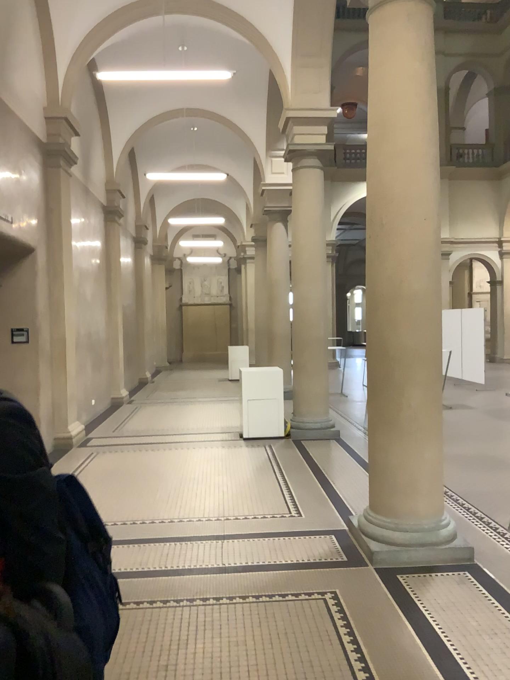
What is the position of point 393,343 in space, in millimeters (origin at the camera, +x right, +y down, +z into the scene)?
(992, 72, 4051)

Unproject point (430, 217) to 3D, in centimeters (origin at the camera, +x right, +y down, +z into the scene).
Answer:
(124, -81, 401)

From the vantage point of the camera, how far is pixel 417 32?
3.96 meters

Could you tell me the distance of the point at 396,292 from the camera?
13.3 feet

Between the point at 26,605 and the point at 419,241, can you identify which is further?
the point at 419,241

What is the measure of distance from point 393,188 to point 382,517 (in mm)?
2352

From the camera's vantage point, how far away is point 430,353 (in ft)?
13.1

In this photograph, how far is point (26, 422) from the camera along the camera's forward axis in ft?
4.27

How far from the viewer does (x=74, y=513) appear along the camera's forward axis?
4.37 feet

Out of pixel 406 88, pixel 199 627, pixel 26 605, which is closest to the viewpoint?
pixel 26 605

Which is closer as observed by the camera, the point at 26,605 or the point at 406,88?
the point at 26,605

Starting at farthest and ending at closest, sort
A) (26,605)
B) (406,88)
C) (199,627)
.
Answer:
1. (406,88)
2. (199,627)
3. (26,605)

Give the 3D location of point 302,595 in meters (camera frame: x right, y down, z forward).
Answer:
(0.30, 1.59, 3.44)

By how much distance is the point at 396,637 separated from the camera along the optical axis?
297 centimetres

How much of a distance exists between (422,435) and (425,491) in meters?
0.41

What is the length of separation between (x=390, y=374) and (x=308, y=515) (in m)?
1.51

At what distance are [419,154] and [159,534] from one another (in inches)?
136

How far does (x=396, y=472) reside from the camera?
4.07 m

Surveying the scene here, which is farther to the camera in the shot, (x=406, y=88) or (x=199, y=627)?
(x=406, y=88)

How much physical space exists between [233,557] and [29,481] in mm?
3101

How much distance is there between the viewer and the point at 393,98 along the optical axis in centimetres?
397

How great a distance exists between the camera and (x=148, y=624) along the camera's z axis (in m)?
3.14

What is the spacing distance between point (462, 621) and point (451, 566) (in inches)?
27.3
